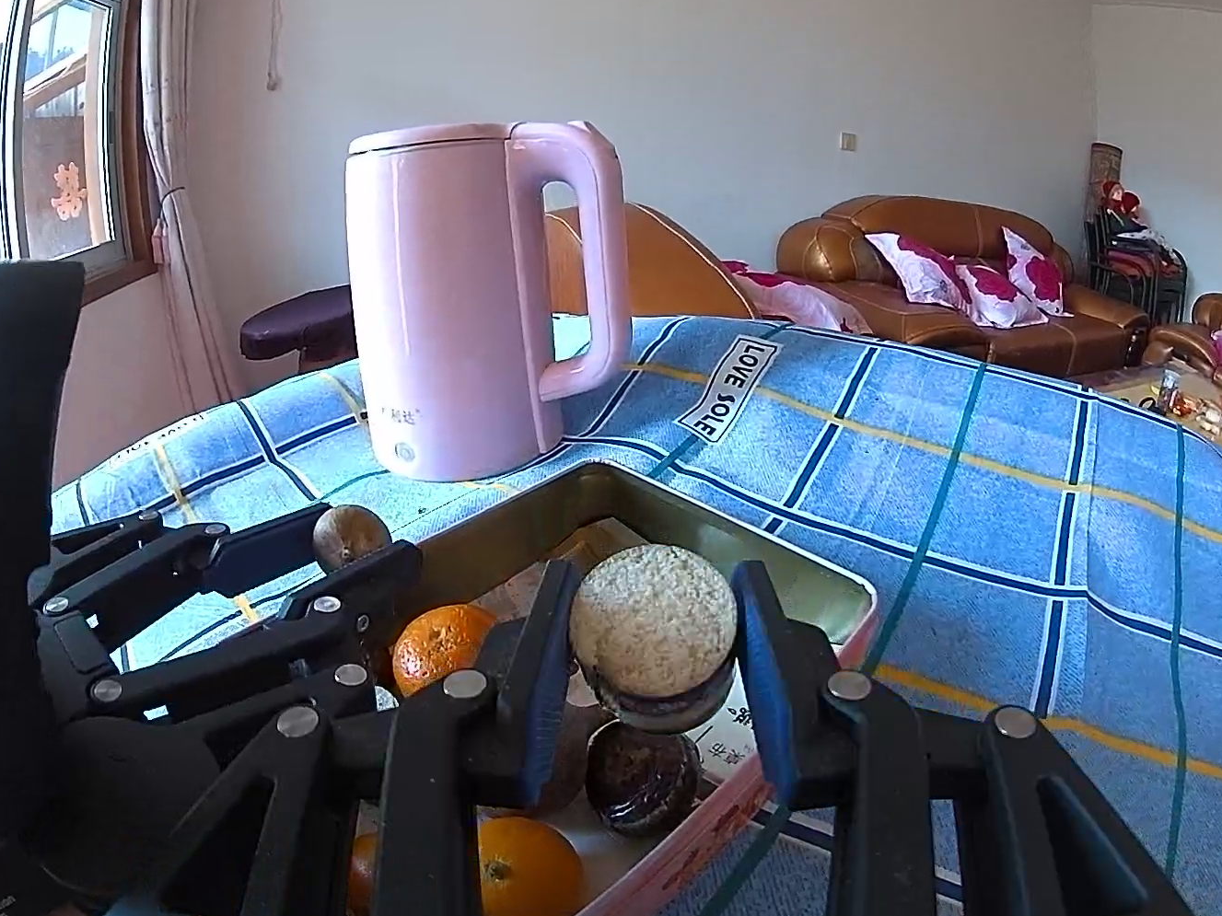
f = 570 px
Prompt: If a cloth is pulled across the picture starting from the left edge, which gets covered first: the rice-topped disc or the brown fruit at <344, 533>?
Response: the brown fruit

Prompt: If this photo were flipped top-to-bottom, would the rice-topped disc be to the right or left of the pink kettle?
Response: right

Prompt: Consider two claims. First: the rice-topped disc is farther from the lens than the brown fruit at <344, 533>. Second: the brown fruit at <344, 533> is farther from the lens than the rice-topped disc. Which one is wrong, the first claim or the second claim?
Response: the first claim

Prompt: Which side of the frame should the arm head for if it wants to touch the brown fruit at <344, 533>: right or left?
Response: left

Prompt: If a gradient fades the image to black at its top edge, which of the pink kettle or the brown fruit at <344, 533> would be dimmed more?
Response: the pink kettle

